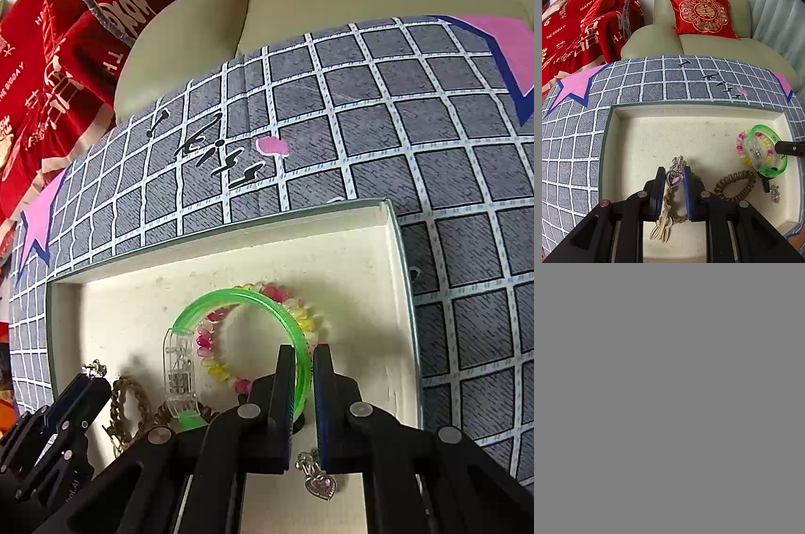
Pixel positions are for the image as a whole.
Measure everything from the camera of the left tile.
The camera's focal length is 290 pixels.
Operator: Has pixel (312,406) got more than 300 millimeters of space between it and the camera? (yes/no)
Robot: no
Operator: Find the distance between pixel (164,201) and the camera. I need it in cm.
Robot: Roughly 20.7 centimeters.
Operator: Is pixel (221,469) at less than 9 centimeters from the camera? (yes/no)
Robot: yes
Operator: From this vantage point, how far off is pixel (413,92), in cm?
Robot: Looks like 14.8 centimeters.
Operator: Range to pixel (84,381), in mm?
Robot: Close to 165 millimeters.
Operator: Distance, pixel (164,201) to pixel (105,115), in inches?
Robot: 25.4 inches
